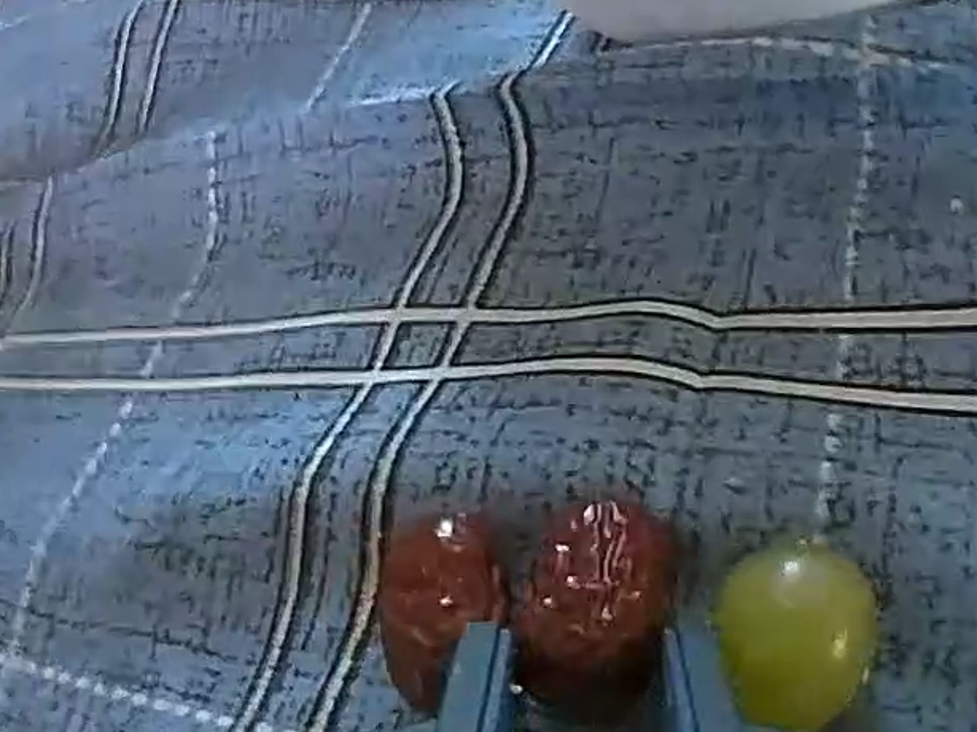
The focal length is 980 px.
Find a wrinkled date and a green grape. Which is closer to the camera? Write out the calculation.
Wrinkled date: at (435, 578), depth ≈ 13.5 cm
Green grape: at (797, 621), depth ≈ 11.5 cm
Compare the depths: 11.5 < 13.5
Closer: green grape
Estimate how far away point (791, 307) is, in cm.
16.0
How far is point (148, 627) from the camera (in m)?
0.167
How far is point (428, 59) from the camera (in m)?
0.243
